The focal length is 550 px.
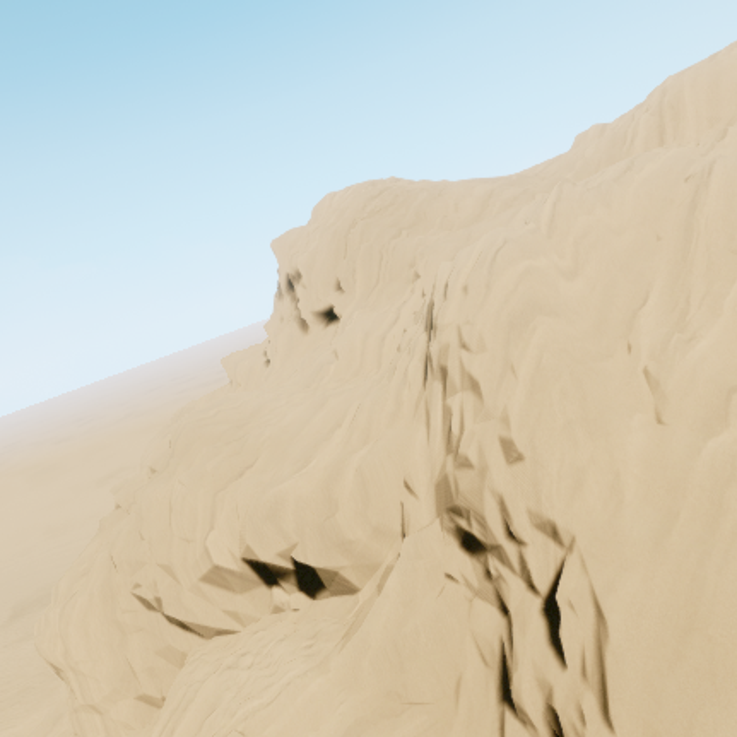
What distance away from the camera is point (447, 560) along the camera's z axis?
1433 cm

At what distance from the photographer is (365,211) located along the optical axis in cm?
2659

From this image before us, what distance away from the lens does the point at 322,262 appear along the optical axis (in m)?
26.4

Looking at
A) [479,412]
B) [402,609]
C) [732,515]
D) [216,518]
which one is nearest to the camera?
[732,515]

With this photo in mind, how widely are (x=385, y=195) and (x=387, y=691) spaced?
2151cm

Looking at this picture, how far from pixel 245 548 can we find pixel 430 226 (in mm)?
14902

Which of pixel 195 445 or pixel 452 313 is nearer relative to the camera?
pixel 452 313

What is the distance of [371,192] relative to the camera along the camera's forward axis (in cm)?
2774

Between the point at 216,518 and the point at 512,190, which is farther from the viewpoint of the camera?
the point at 512,190

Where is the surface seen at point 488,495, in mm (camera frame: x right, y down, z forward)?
(2767, 2949, 12527)

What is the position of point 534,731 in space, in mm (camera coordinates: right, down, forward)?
(3466, 7598, 11083)

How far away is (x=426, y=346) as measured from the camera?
1611 centimetres

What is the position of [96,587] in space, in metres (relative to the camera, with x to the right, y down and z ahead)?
(-9.55, 7.71, 18.93)

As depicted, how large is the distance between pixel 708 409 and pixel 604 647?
19.1ft

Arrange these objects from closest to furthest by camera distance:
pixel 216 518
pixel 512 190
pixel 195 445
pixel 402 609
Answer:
pixel 402 609, pixel 216 518, pixel 195 445, pixel 512 190

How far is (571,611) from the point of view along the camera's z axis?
10.6 metres

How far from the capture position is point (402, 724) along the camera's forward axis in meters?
13.1

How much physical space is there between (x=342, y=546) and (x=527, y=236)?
10.0 metres

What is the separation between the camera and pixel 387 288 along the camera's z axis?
22.1 metres

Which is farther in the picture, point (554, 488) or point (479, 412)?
point (479, 412)

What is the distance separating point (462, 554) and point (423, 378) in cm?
498

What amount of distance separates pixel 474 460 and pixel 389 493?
3.51m

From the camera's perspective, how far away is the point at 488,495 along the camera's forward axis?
12527 millimetres
